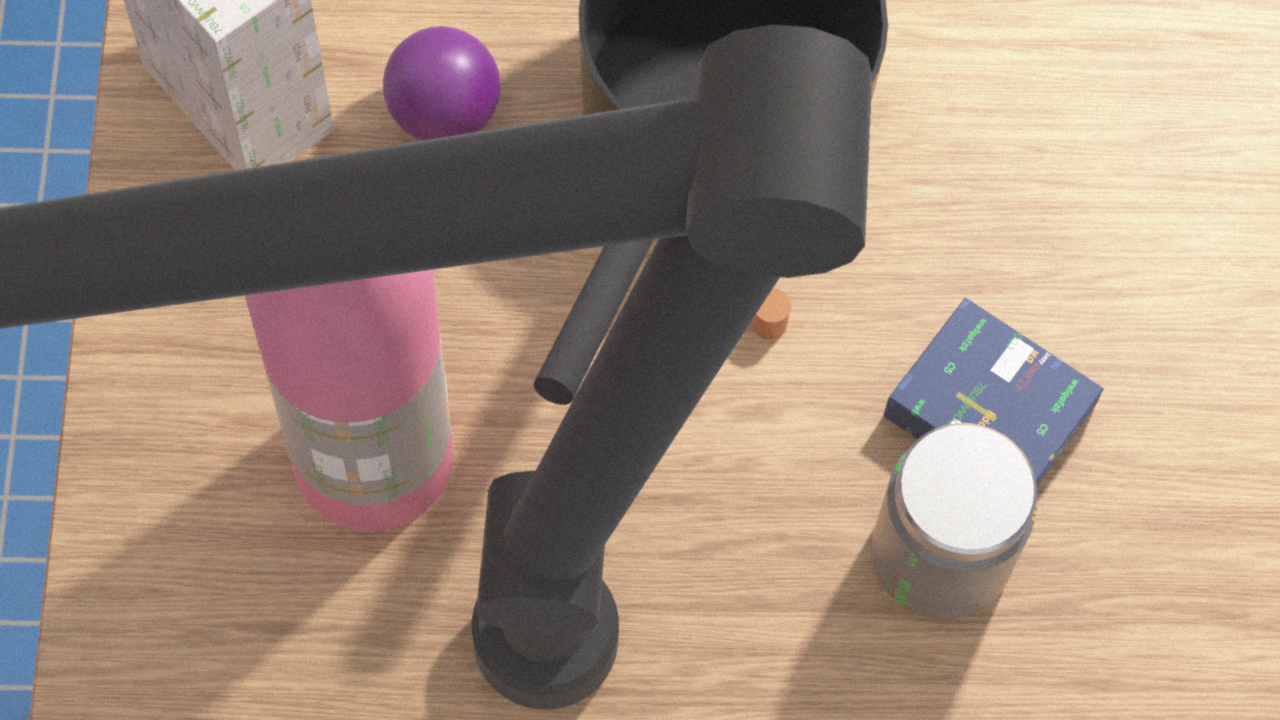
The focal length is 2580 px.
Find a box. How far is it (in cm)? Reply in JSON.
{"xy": [994, 387], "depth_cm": 140.3}
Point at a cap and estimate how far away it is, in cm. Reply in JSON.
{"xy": [772, 316], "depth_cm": 142.2}
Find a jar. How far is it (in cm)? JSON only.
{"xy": [954, 521], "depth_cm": 129.1}
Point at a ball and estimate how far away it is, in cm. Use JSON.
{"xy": [441, 83], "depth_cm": 143.1}
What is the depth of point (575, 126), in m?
0.87
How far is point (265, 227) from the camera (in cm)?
90.3
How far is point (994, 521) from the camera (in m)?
1.29
